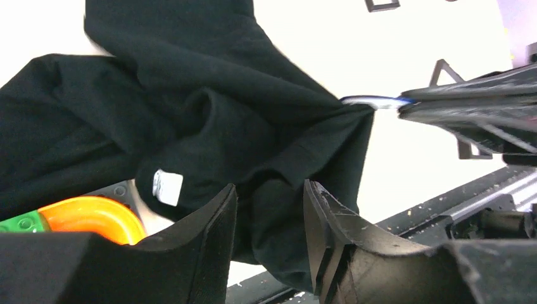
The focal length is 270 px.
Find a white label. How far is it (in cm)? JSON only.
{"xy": [166, 180], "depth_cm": 25.8}
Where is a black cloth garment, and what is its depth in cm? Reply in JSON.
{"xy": [198, 107], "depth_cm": 26.1}
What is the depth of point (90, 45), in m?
0.262
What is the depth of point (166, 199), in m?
0.260
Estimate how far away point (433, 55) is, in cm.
48.2
